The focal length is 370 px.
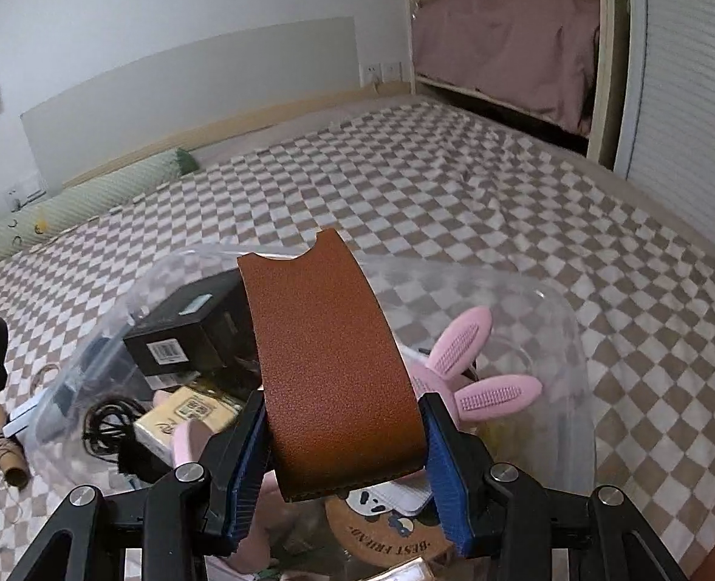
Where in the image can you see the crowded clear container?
[569,326]

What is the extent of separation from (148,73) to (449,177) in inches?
37.39

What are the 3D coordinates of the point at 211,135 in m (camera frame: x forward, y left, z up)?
(1.106, 0.482, 0.521)

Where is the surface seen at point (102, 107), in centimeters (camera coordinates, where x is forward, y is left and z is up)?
(86.9, 78.9, 58.5)

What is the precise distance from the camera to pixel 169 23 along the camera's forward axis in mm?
821

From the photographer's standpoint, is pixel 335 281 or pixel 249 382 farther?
pixel 249 382

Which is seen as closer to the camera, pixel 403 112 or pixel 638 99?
pixel 638 99

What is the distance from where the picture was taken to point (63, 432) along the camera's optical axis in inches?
8.58

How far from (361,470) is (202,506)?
1.87 inches

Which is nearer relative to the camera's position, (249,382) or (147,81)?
(249,382)

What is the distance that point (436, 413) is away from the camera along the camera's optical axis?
0.333 ft

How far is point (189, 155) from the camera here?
3.556 ft

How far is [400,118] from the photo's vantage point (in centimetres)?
112.1

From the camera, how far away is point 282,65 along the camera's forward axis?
3.532 feet

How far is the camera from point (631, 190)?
672 mm

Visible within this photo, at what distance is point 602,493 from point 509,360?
202 mm

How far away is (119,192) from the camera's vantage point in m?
0.934

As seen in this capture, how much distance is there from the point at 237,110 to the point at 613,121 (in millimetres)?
1113
